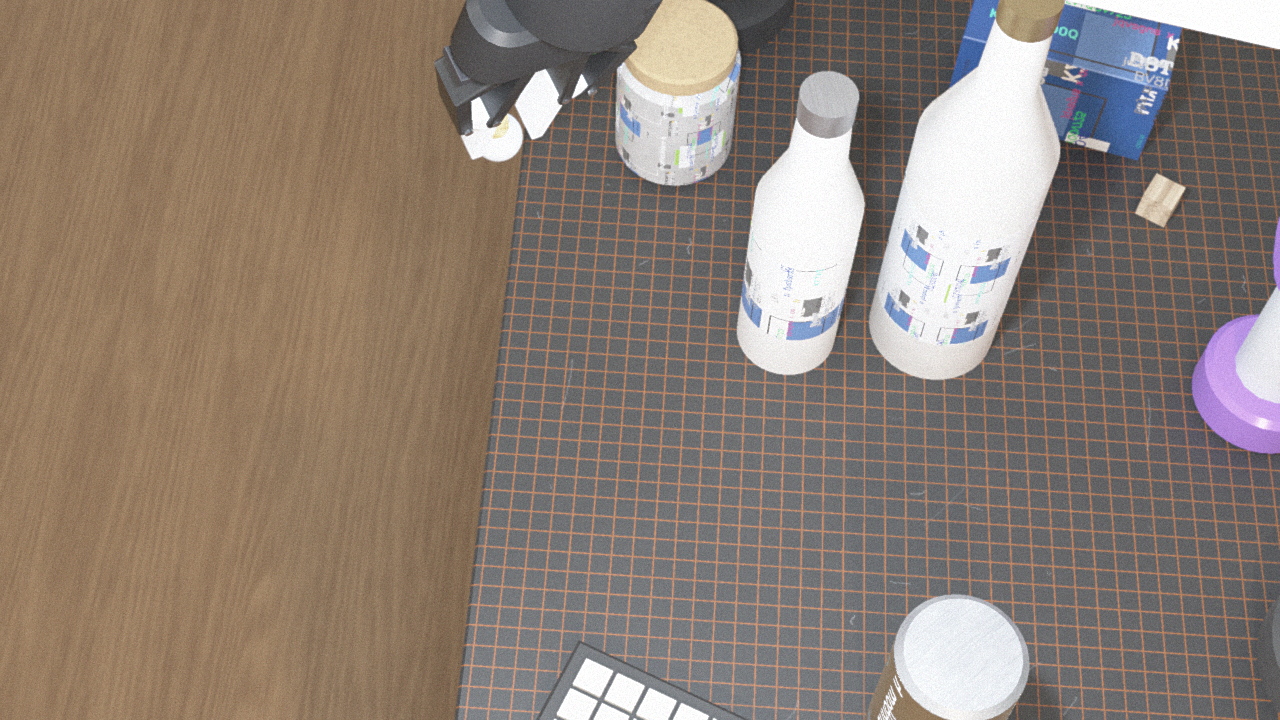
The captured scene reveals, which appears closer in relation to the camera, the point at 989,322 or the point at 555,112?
the point at 555,112

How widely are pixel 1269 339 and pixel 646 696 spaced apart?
0.402 metres

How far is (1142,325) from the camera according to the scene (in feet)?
3.763

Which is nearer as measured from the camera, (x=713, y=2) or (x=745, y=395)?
(x=745, y=395)

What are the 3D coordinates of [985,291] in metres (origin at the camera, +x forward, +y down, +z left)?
(1.041, -0.038, -0.193)

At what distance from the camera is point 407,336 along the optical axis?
2208 millimetres

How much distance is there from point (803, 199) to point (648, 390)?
18.4cm

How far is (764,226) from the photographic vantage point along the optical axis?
1.011m

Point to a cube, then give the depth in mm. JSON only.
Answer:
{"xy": [1160, 200], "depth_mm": 1171}

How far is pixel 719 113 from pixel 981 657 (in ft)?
1.289

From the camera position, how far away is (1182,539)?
107.4 centimetres

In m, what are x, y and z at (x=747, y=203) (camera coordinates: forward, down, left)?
(1.185, -0.100, -0.068)

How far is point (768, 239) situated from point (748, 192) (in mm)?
179

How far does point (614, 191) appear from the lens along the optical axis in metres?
1.187

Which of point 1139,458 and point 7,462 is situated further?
point 7,462

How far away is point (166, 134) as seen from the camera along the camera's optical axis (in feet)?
7.706

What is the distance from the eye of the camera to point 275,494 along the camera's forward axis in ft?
6.885

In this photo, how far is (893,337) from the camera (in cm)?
110.6
